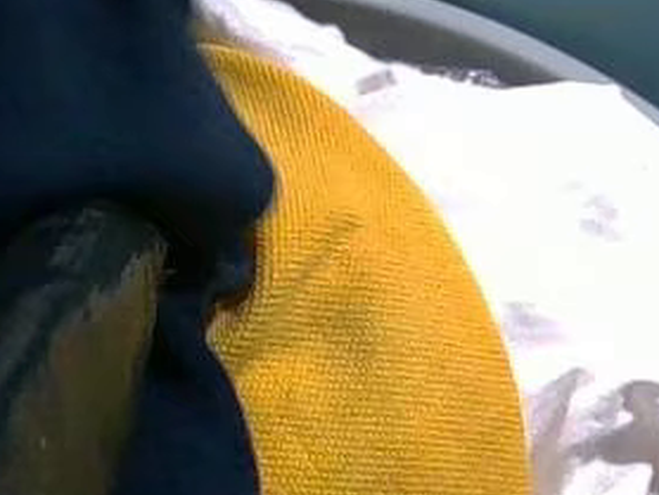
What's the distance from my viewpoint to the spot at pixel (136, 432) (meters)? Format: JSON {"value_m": 0.104}
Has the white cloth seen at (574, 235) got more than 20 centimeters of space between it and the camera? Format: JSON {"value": false}
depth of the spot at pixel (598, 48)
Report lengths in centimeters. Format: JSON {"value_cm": 26.5}
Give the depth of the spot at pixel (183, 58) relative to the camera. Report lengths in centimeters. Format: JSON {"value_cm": 10.7}
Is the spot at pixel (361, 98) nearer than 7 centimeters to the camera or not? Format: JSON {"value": false}
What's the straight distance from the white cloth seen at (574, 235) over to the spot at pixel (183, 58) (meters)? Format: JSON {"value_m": 0.092}
